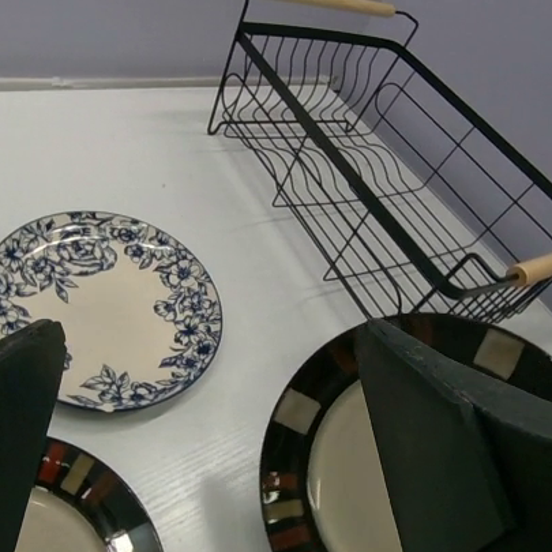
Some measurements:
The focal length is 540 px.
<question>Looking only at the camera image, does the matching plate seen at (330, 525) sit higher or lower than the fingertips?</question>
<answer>lower</answer>
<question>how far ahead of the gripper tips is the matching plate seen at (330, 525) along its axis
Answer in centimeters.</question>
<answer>0.9 centimeters</answer>
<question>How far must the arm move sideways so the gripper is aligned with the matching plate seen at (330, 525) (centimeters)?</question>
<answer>7.4 centimeters to the right</answer>
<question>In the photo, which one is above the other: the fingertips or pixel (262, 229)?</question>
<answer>pixel (262, 229)</answer>
